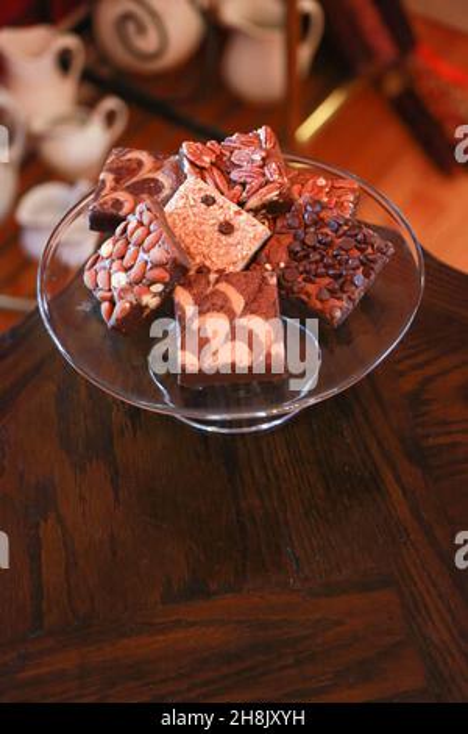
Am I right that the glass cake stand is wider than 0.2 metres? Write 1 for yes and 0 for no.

1

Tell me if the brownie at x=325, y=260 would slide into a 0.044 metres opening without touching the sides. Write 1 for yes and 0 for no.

0

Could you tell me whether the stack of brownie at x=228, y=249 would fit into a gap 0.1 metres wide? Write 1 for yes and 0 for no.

0

